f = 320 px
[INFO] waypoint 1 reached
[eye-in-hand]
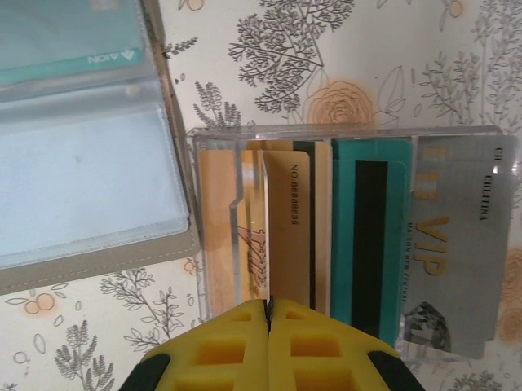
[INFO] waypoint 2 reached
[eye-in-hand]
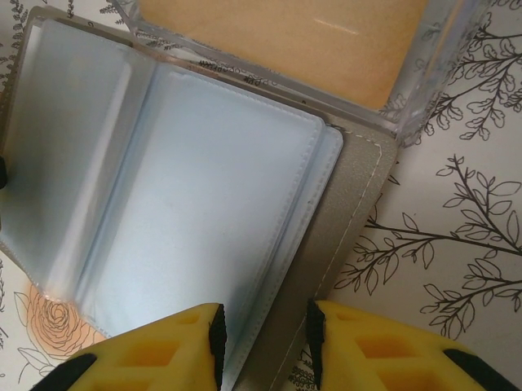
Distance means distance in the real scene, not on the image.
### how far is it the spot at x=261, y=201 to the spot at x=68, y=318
4.0 in.

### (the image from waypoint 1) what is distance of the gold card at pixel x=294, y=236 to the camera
5.1 in.

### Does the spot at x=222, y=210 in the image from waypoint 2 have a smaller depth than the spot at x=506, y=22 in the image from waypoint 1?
Yes.

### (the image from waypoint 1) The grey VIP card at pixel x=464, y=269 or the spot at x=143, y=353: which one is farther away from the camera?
The spot at x=143, y=353.

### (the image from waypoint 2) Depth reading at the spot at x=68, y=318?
5.1 in.

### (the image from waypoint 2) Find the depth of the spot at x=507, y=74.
3.1 in.

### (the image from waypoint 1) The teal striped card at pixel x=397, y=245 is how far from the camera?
5.0 in.

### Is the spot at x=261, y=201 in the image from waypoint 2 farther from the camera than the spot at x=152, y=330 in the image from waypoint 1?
No.

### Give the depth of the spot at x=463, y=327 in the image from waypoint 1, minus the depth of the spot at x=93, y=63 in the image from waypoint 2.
0.9 in.

